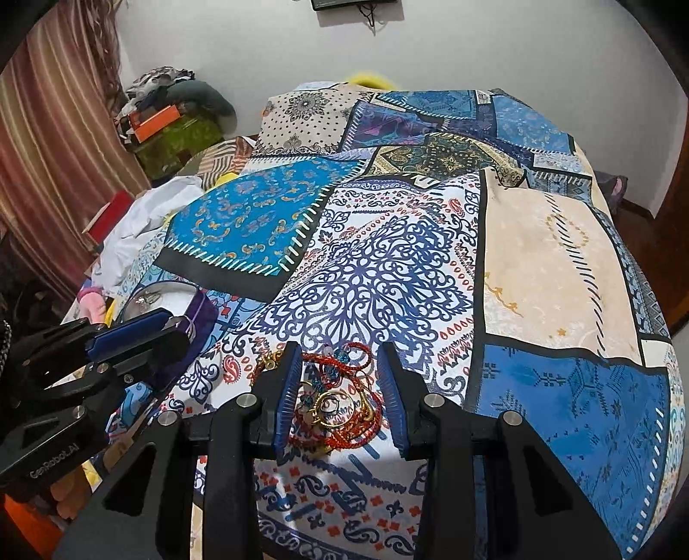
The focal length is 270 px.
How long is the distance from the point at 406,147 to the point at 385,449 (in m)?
0.398

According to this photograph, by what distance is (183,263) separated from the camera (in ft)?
0.879

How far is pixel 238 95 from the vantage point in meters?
1.254

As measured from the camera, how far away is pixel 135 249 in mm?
589

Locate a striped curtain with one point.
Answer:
(56, 163)

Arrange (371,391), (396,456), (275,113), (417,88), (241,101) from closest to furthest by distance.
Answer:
1. (396,456)
2. (371,391)
3. (275,113)
4. (417,88)
5. (241,101)

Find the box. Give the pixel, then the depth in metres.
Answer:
(172, 301), 0.210 metres

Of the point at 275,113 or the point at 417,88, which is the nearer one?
the point at 275,113

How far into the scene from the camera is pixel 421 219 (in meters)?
0.179

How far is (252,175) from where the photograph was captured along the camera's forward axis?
35.6cm

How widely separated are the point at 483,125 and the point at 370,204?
17.61 inches

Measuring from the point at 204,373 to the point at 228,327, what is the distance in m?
0.067

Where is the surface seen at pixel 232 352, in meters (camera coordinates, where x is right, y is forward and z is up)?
(-0.063, 0.151, -0.041)

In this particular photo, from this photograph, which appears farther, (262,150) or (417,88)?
(417,88)

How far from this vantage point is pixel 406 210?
0.206m

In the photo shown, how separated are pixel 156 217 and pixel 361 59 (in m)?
1.177

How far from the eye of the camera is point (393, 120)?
49.6cm

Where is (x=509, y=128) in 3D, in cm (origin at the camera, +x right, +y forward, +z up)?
(38.5, 41.8, 34.8)

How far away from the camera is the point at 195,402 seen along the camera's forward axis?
0.435ft
